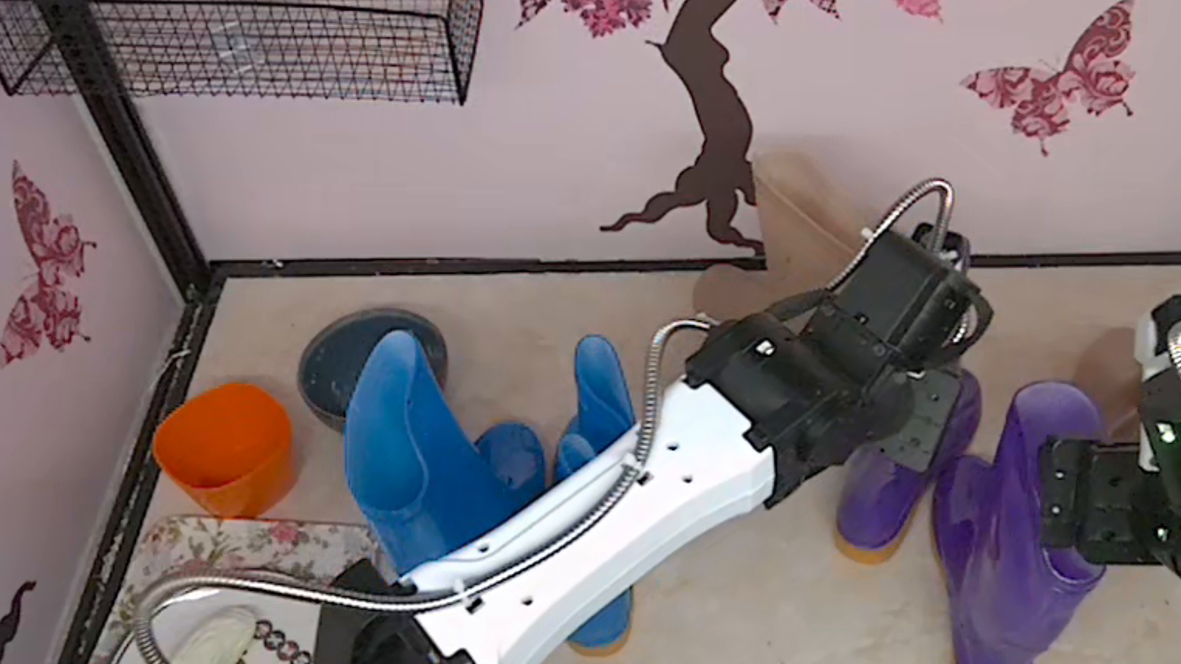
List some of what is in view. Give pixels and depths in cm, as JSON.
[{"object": "grey blue ceramic bowl", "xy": [325, 359], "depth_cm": 107.7}, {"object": "black wire basket", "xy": [318, 11], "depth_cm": 81.5}]
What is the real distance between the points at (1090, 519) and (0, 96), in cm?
85.0
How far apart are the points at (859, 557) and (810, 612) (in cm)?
6.4
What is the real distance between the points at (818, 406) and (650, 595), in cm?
48.2
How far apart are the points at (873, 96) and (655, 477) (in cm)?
72.0
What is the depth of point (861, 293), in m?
0.60
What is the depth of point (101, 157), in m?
1.10
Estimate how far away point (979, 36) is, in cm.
107.9
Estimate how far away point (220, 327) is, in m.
1.19
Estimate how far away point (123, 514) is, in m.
1.08
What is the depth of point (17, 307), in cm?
95.8
